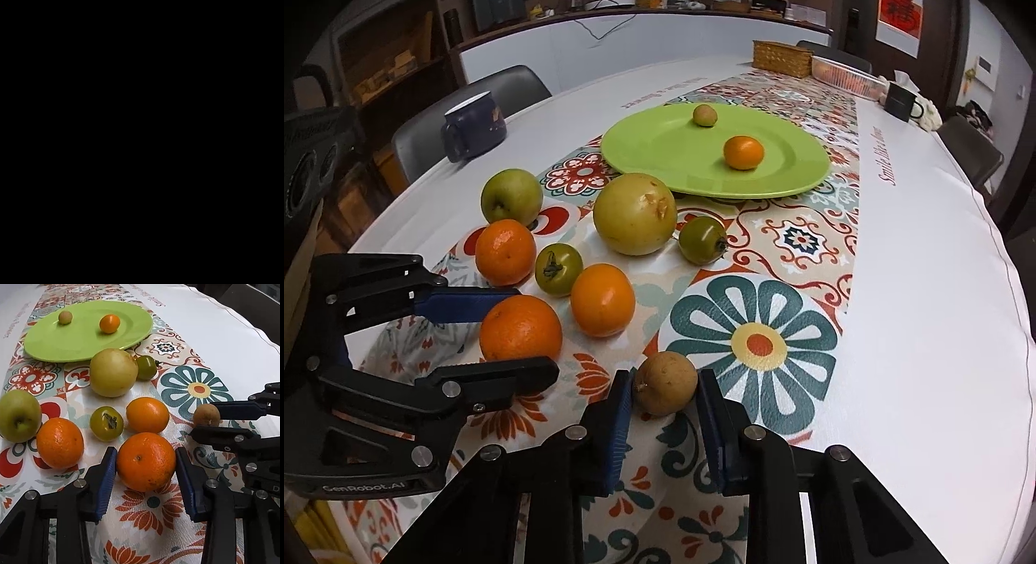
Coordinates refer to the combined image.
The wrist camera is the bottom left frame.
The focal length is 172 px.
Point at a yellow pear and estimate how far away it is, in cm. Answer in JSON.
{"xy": [113, 372], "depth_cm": 14.8}
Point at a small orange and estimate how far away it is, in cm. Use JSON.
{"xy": [109, 323], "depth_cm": 23.1}
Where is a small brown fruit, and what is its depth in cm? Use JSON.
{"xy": [206, 415], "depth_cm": 14.0}
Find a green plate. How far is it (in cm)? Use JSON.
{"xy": [81, 344], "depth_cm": 22.8}
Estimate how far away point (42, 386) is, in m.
0.183
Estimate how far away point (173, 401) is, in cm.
18.3
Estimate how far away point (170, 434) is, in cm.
15.9
